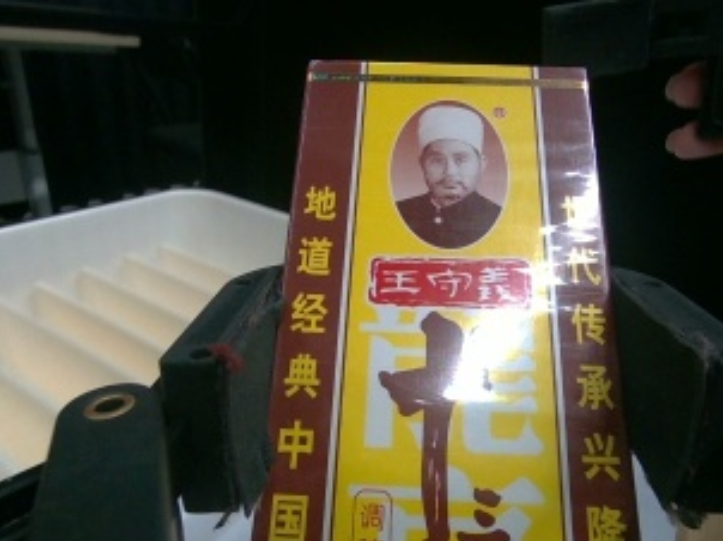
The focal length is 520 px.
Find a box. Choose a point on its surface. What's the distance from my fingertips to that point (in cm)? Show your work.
Where the fingertips would meet: at (437, 322), depth ≈ 11.4 cm
Box: at (453, 463), depth ≈ 7.4 cm
Forward = object depth − fingertip depth = 7.4 − 11.4 = -4.0 cm
Right of the fingertips ≈ -0.1 cm
Down from the fingertips ≈ 1.8 cm
Total distance = √(forward² + right² + down²) = √((-4.0)² + (-0.1)² + 1.8²) = 4.4 cm
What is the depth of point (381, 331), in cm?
8.1
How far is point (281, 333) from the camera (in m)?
0.081
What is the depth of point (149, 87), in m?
1.929
